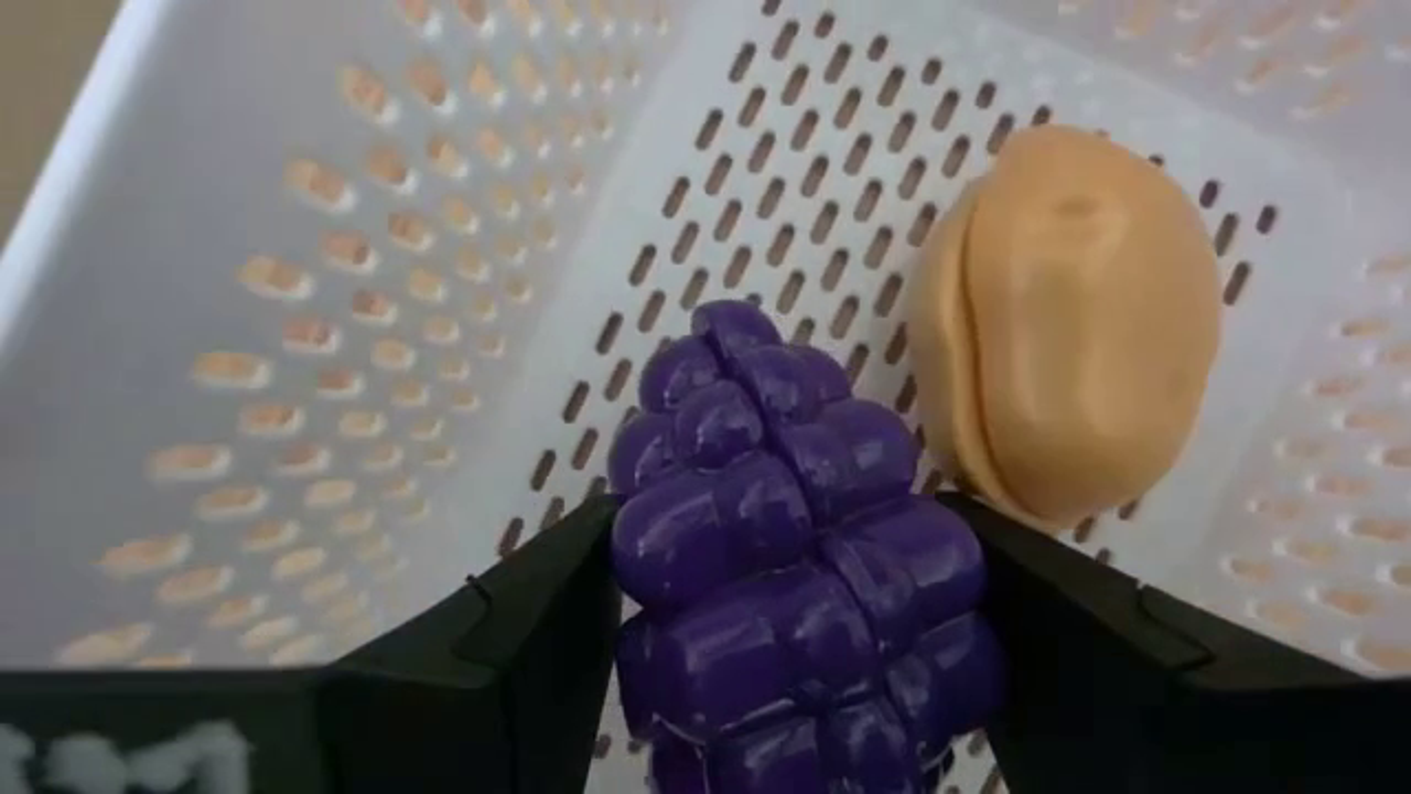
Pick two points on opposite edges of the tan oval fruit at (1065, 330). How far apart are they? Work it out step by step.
Actual span ≈ 4.6 cm
Edges: (919, 257), (1203, 399)
Span in pixels = √((1203 - 919)² + (399 - 257)²) = 318 px
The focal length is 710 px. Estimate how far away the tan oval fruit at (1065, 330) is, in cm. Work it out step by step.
Depth = focal length × actual span / span in pixels = 710 × 4.6 / 318 = 10.3 cm
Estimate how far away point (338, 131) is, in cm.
8.3
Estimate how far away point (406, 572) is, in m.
0.133
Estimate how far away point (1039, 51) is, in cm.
13.0
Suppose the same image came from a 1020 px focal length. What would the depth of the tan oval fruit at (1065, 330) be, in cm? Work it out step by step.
Depth = focal length × actual span / span in pixels = 1020 × 4.6 / 318 = 14.8 cm
